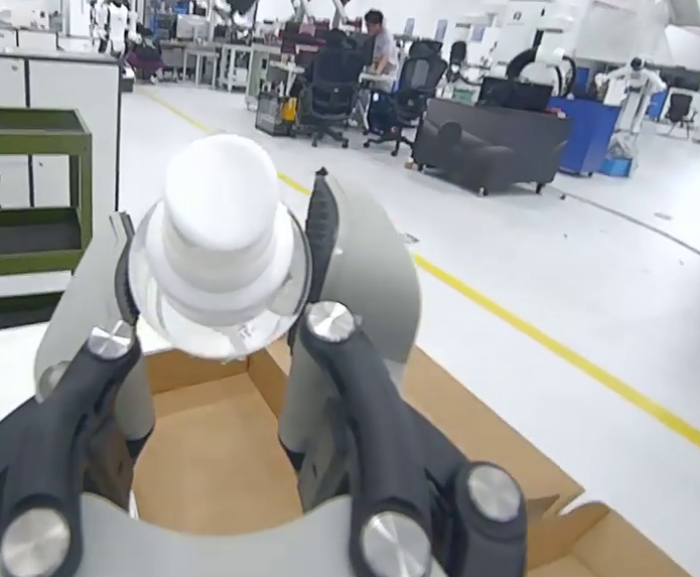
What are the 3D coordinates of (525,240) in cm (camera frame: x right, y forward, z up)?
(96.5, 294.3, 27.9)

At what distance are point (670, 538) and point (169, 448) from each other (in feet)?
4.312

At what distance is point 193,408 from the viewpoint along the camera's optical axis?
59.1 cm

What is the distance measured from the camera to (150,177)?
2.773m

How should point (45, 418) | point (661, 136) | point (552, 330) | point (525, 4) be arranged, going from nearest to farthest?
point (45, 418) → point (552, 330) → point (525, 4) → point (661, 136)

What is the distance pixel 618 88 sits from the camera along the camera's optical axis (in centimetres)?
448.3

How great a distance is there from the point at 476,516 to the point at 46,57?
1944 mm

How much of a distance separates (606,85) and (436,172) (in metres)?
1.838

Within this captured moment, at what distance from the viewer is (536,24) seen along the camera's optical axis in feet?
10.996

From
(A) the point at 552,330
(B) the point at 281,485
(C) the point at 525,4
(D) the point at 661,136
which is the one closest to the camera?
(B) the point at 281,485

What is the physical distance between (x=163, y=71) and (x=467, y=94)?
360.6 centimetres

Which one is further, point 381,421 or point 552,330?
point 552,330

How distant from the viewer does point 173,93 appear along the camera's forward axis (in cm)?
523.5

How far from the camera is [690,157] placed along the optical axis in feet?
19.141

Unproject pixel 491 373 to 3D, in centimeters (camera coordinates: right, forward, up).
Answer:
(45.2, 177.6, -27.4)

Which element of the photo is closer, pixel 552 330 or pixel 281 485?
pixel 281 485

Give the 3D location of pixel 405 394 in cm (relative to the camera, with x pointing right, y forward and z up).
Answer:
(7.0, 71.3, -14.3)

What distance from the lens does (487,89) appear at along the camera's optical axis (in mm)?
3504

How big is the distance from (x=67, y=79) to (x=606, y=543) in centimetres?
190.2

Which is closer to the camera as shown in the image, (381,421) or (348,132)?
(381,421)

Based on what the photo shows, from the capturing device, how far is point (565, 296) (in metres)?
2.390

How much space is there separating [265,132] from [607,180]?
2.972 meters

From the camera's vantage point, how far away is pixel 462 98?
4146 mm
